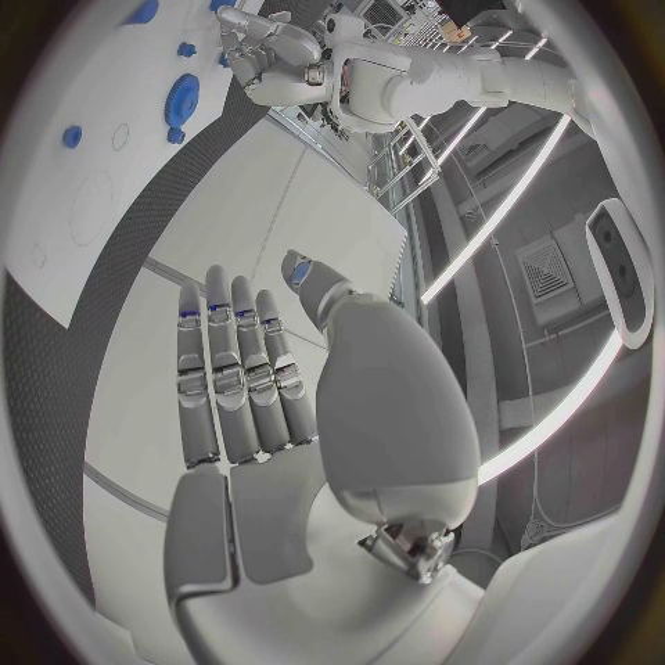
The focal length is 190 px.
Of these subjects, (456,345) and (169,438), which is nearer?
(169,438)

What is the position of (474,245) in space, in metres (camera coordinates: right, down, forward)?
(1.427, -0.669, 1.392)

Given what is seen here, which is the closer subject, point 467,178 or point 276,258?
point 276,258

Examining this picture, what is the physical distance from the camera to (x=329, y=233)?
1030mm

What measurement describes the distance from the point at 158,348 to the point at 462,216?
3.631m

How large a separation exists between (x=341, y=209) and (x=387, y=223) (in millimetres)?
345

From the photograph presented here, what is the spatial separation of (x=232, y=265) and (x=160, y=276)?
37.0cm

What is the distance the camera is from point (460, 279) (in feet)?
6.934

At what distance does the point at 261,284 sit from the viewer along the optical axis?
3.128 feet

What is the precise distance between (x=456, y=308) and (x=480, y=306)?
0.314 meters

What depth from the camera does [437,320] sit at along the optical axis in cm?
220.5

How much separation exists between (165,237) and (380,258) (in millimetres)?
1244

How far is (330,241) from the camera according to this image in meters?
1.042

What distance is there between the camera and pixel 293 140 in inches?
35.80

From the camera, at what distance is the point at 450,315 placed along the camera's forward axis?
6.959ft

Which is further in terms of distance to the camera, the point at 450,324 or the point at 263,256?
the point at 450,324

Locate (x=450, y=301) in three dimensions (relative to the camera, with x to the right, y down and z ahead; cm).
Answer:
(166.1, -33.4, 215.6)

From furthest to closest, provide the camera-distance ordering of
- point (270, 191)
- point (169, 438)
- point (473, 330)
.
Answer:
point (473, 330) > point (270, 191) > point (169, 438)

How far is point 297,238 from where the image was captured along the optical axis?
980mm

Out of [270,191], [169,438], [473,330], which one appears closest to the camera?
[169,438]

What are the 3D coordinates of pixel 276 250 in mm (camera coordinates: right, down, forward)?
(-271, -359, 956)

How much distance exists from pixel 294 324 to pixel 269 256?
333 mm

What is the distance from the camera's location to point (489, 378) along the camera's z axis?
157.5 centimetres
